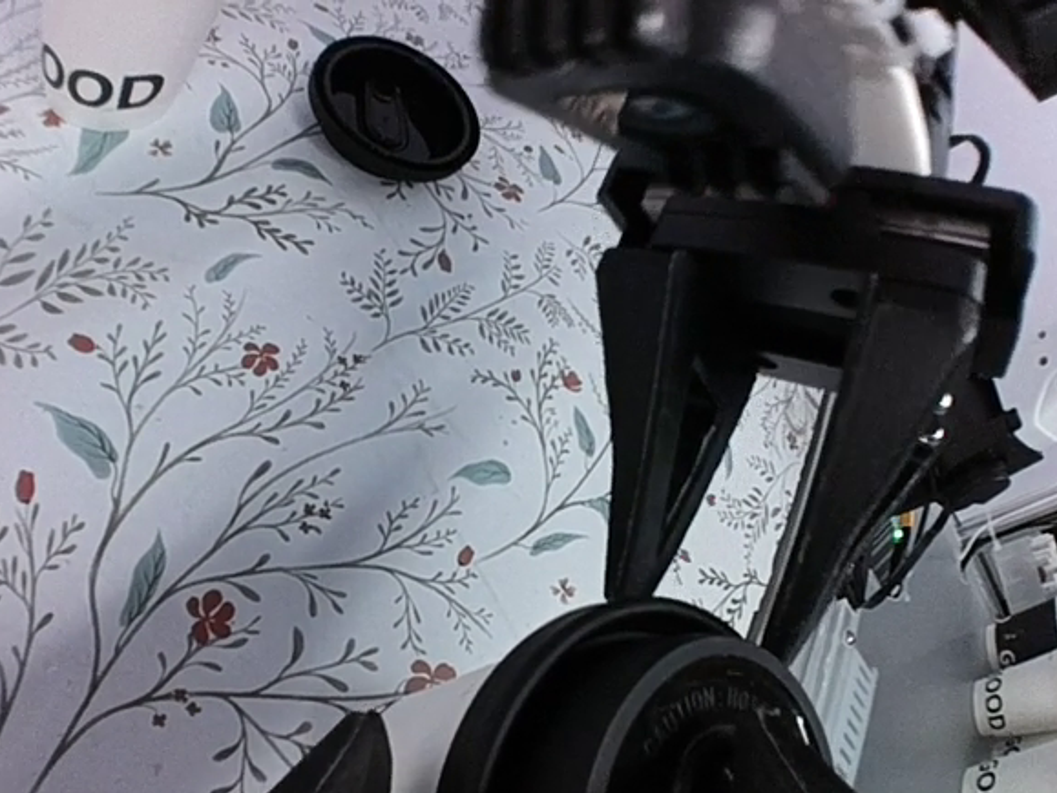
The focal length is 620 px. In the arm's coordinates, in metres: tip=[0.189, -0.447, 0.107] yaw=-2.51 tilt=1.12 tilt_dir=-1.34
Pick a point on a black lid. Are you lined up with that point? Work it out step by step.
Black lid: pixel (395, 114)
Going straight down, the gripper lands at: (561, 744)
Error right in the picture ≈ -0.031 m
Error up in the picture ≈ 0.272 m
Picture right, in the arm's axes = (cos(yaw), sin(yaw)) = (cos(-2.51), sin(-2.51)) = (-0.807, -0.590)
Picture up, in the arm's axes = (-sin(yaw), cos(yaw)) = (0.590, -0.807)
Move = error right * picture right + error up * picture up = -0.031 * (-0.807, -0.590) + 0.272 * (0.590, -0.807) = (0.185, -0.201) m
Target = tip + move = (0.189, -0.447) + (0.185, -0.201) = (0.374, -0.648) m
Length of the move = sqrt(0.185^2 + (-0.201)^2) = 0.273 m
Lined up (within 0.02 m)? 0.273 >= 0.02, so no
